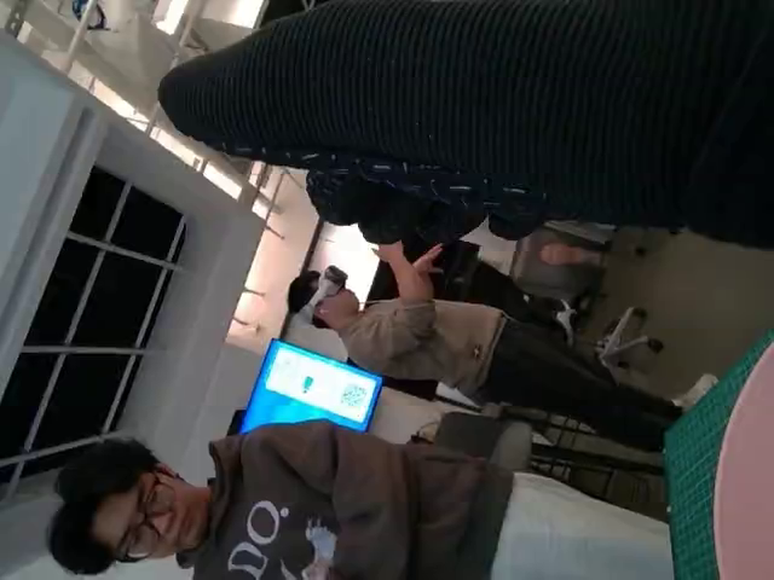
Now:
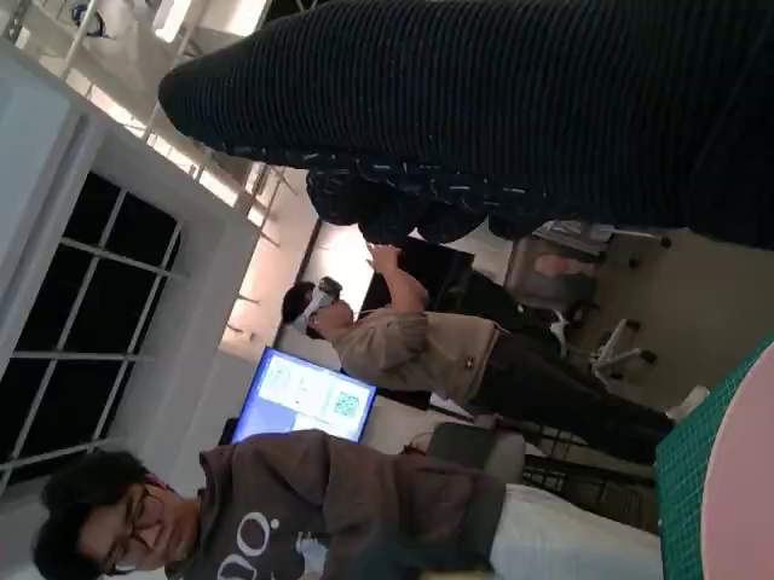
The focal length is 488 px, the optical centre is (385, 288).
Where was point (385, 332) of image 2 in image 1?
[392, 320]
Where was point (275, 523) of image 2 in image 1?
[284, 512]
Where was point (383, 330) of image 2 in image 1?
[390, 318]
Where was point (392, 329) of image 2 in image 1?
[399, 316]
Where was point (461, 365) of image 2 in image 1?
[468, 353]
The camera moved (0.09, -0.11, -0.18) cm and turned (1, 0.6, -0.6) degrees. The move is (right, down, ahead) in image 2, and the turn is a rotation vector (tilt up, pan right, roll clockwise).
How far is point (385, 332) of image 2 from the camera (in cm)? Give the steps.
In image 1: (392, 320)
Lens distortion: small
Without the rotation = (392, 320) rotated by (-1, -0.6, 0.6) degrees = (387, 329)
Parallax in y = 329 - 332 = -3 px, too small to triangulate
Depth by eye ~ 140.2 cm
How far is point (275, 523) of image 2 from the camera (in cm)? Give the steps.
In image 1: (284, 512)
Lens distortion: small
Without the rotation = (284, 512) rotated by (-1, -0.6, 0.6) degrees = (275, 522)
Parallax in y = 522 - 523 = -1 px, too small to triangulate
Depth by eye ~ 80.9 cm
